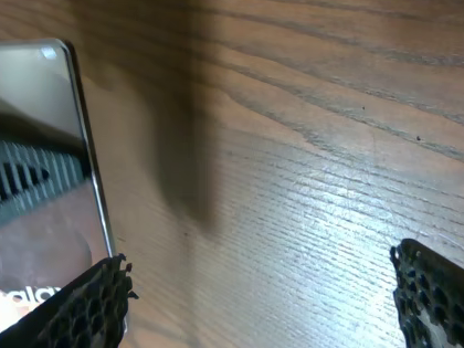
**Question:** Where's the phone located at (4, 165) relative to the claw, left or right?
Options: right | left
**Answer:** left

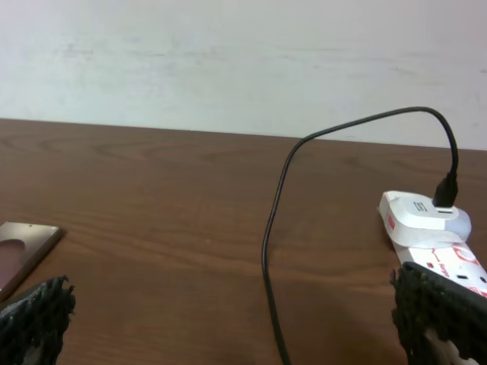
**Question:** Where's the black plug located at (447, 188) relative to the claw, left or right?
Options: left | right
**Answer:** right

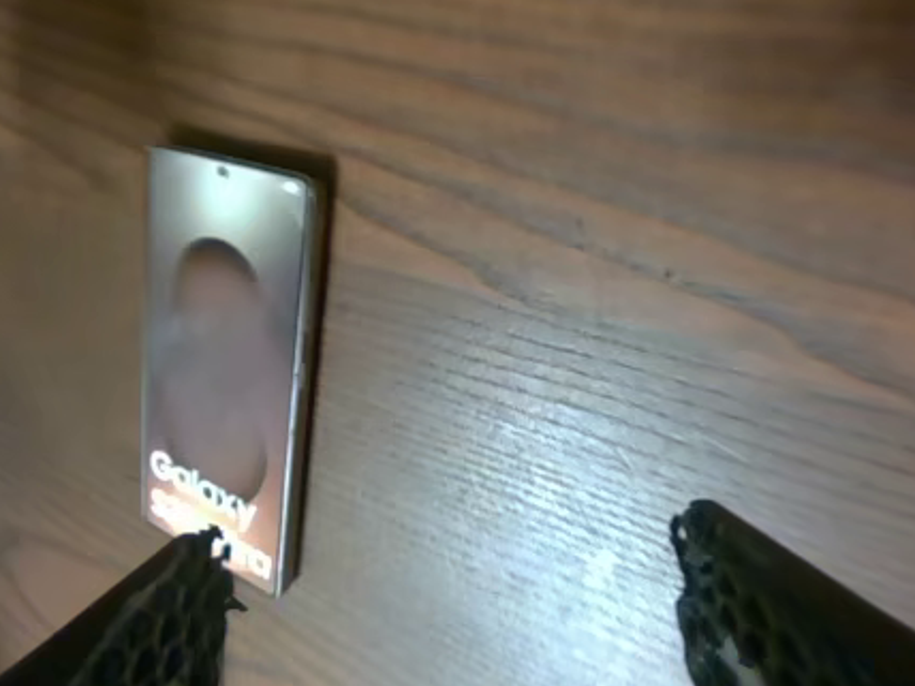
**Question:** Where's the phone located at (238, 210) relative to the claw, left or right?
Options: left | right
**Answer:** left

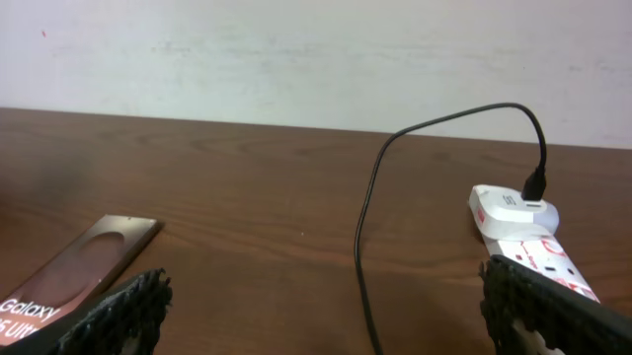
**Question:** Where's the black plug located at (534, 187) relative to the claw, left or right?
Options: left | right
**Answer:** right

